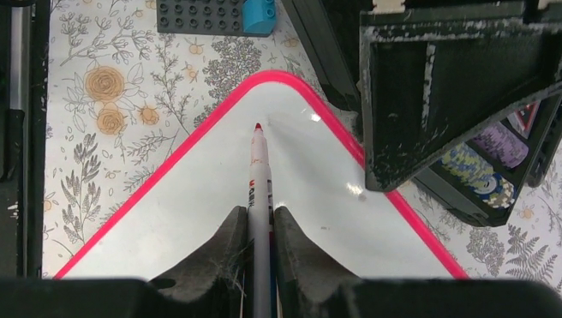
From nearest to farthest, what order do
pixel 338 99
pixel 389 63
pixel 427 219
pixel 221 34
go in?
1. pixel 389 63
2. pixel 338 99
3. pixel 221 34
4. pixel 427 219

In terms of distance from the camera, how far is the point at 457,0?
4.77 inches

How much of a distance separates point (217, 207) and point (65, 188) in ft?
0.725

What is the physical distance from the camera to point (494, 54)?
0.433ft

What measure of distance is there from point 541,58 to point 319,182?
4.29 inches

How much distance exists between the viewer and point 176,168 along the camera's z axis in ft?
0.710

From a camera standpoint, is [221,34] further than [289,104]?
Yes

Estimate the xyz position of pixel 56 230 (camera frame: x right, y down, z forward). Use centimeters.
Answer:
(-21.8, 6.9, 34.5)

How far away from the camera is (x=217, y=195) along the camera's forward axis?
21.6 centimetres

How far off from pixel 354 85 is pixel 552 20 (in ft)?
0.865

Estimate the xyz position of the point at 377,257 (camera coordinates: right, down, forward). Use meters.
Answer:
(0.052, 0.053, 0.202)

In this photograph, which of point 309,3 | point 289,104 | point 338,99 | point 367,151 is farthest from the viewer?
point 338,99

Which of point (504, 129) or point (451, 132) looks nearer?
point (451, 132)

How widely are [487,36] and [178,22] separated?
35.7 cm

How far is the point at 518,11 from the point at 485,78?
2.9cm

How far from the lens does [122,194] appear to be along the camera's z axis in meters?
0.367

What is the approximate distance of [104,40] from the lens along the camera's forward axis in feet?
1.277

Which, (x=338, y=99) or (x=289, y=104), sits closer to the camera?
(x=289, y=104)

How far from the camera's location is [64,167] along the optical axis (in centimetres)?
35.6

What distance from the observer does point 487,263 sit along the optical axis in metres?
0.486

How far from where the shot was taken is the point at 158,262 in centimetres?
23.3

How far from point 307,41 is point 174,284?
312 millimetres

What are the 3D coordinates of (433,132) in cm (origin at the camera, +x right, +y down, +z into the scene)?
(6.2, -1.1, 15.6)
